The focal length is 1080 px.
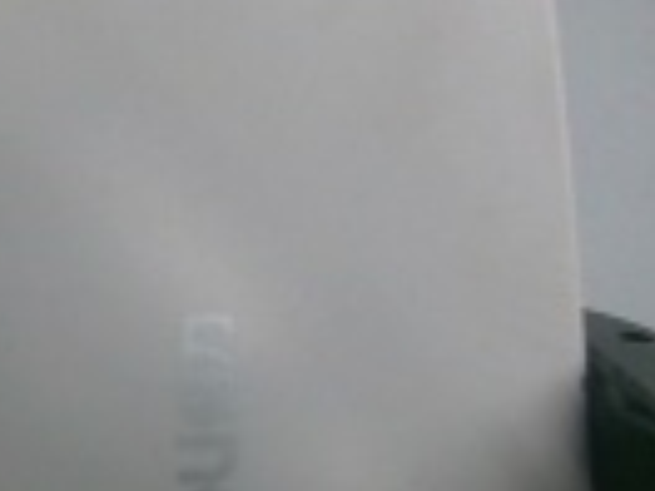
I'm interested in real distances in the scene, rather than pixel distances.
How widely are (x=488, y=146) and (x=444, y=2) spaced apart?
13mm

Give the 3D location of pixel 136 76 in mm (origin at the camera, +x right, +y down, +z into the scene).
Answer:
(-16, -14, 91)

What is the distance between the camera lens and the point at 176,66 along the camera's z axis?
9.1cm

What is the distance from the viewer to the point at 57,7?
91 millimetres

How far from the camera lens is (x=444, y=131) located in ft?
0.308

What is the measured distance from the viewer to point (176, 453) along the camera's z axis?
83mm

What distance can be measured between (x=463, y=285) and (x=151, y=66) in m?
0.031

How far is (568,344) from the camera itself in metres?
0.092

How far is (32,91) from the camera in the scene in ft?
0.292

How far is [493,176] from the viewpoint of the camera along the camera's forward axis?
0.307ft

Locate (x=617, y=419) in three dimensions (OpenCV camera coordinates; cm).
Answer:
(2.1, 1.3, 8.7)

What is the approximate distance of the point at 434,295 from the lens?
0.090 meters

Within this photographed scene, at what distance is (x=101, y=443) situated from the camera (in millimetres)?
83

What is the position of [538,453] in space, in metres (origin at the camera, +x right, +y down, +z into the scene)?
(0.016, 0.017, 0.089)
